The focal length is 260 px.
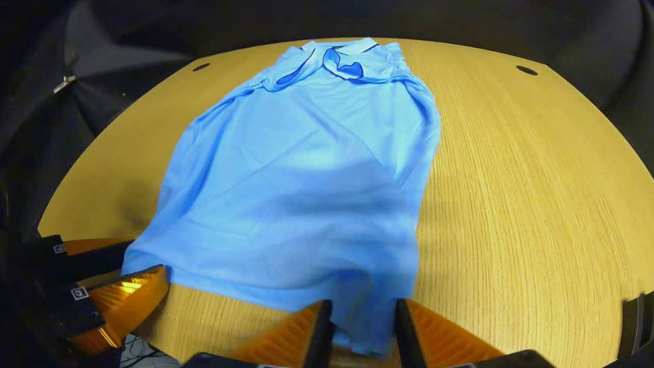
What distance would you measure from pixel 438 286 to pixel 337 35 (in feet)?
2.304

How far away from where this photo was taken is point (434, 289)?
135 mm

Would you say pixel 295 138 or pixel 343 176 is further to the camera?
pixel 295 138

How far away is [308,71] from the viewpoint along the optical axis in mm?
374

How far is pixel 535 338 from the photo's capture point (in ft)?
0.291

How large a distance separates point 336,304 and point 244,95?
1.133ft

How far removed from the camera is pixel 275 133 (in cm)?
27.0

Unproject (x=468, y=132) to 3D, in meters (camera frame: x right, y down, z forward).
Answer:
(0.152, -0.067, 0.239)

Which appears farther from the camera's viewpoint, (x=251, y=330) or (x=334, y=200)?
(x=334, y=200)

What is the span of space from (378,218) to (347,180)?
0.157 ft

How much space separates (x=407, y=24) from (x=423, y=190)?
0.576m

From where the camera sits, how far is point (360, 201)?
18.3cm

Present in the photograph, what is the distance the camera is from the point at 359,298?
135 mm

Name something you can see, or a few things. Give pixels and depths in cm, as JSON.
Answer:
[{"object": "wooden worktop", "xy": [549, 195], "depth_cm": 16.4}, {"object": "collar", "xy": [345, 59], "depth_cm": 41.8}]

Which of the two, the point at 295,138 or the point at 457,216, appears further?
the point at 295,138

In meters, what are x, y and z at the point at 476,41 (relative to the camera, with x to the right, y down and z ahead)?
(0.374, -0.439, 0.477)

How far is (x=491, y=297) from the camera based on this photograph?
0.396 ft

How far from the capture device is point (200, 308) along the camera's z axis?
0.476 feet
